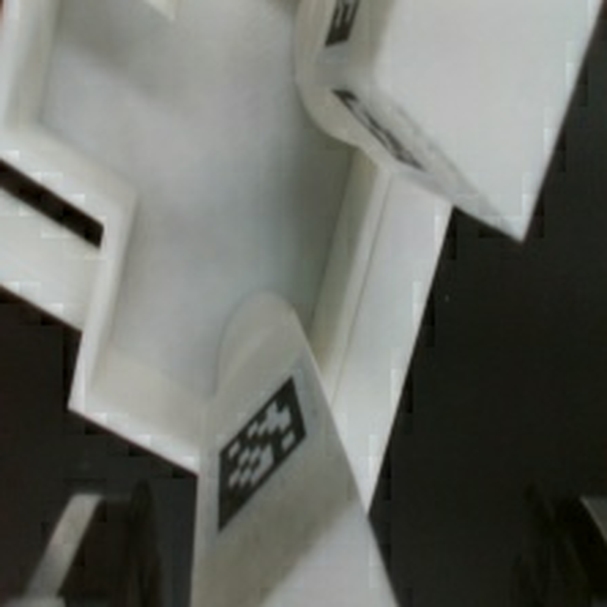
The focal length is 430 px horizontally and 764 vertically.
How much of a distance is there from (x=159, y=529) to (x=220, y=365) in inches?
1.76

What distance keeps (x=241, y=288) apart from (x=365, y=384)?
48 millimetres

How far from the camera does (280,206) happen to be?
6.01 inches

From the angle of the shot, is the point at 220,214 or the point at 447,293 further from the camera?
the point at 447,293

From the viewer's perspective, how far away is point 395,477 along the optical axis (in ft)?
0.58

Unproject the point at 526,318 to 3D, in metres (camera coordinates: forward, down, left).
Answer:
(0.180, 0.004, -0.093)

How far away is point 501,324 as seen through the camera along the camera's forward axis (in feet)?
0.58

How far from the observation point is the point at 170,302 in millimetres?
150

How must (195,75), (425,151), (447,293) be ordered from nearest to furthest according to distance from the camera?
(425,151) → (195,75) → (447,293)

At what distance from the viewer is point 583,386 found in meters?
0.19

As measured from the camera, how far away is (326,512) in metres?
0.07

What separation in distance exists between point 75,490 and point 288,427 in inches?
4.00

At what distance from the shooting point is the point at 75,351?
0.482ft

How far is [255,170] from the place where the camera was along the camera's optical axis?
0.490 feet

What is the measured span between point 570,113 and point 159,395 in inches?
6.52

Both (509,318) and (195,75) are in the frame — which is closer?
(195,75)

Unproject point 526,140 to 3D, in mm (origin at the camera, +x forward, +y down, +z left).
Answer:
(68, -14, -35)

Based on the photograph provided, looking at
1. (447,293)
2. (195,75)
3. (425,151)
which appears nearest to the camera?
(425,151)

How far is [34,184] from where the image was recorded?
0.14m

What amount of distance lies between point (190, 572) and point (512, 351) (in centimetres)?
14.0

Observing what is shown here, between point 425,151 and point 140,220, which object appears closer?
point 425,151

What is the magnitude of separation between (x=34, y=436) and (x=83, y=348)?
4.4 cm

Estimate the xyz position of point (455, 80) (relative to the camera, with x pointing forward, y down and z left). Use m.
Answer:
(0.065, -0.019, -0.023)
